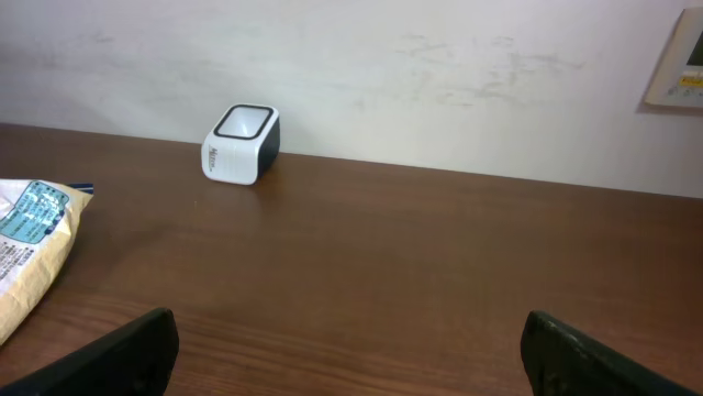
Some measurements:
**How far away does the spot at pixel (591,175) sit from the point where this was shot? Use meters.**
0.587 meters.

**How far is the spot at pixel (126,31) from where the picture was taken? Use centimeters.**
Around 60.1 centimeters.

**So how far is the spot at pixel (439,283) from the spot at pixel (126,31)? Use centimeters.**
approx 64.4 centimeters

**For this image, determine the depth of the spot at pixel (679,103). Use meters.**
The spot at pixel (679,103) sits about 0.518 meters away.

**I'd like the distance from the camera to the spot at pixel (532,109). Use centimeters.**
Depth: 55.4 centimeters.

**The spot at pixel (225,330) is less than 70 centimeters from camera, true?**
Yes.

